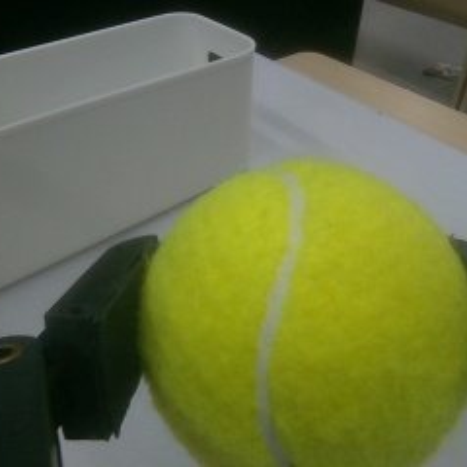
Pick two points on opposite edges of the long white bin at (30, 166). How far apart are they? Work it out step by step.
Real size ≈ 13.1 cm
Edges: (15, 52), (65, 258)
Apparent size = √((65 − 15)² + (258 − 52)²) = 212 px
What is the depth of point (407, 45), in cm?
226.1
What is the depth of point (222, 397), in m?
0.064
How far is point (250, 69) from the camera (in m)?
0.263
